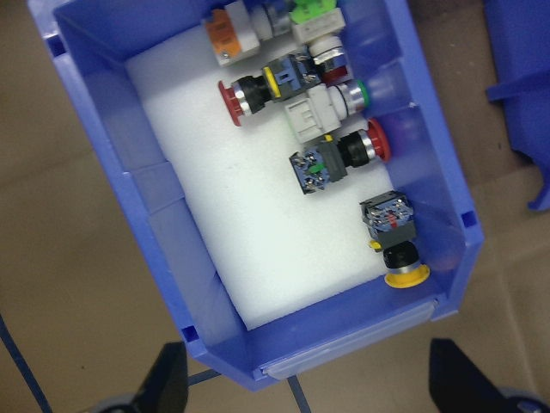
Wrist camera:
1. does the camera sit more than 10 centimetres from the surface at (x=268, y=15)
yes
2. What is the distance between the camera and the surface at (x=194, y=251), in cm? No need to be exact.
32 centimetres
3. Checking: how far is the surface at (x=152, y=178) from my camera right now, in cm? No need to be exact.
28 centimetres
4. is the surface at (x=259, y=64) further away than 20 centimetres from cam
yes
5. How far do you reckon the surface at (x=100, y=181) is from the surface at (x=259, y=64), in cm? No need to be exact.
18 centimetres
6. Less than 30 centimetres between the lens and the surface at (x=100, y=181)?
no
